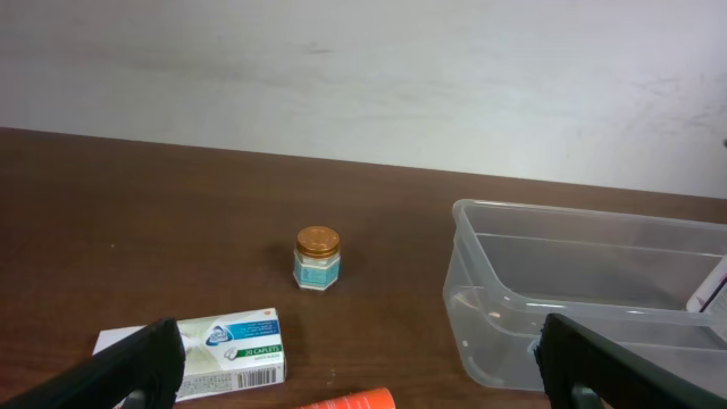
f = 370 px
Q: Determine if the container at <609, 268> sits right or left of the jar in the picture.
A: Right
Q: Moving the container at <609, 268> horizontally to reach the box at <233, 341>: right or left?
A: Left
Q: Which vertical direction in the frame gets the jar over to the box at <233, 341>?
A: Down
